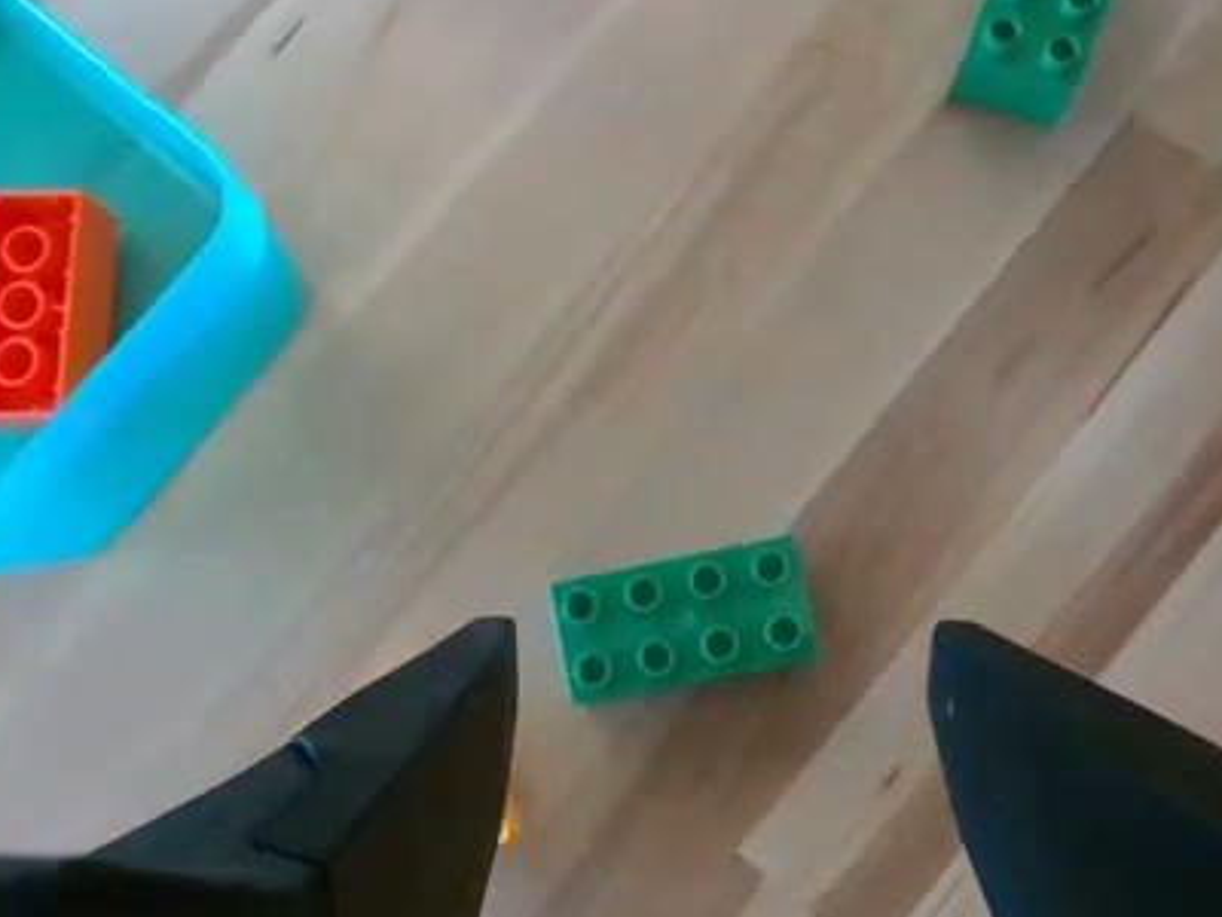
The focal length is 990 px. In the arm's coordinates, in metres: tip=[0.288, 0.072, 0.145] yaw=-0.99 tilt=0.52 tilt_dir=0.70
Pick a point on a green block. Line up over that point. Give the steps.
Green block: at (682, 618)
Going straight down, the gripper lands at: (733, 669)
Error right in the image ≈ -0.012 m
Error up in the image ≈ 0.013 m
Image right, in the arm's axes = (cos(yaw), sin(yaw)) = (cos(-0.99), sin(-0.99)) = (0.549, -0.836)
Image up, in the arm's axes = (-sin(yaw), cos(yaw)) = (0.836, 0.549)
Move = error right × image right + error up × image up = -0.012 × (0.549, -0.836) + 0.013 × (0.836, 0.549) = (0.004, 0.017) m
Target = tip + move = (0.288, 0.072) + (0.004, 0.017) = (0.292, 0.089) m
Distance to move = √(0.004² + 0.017²) = 0.017 m
Already lined up (within 0.02 m)? 0.017 < 0.02, so yes
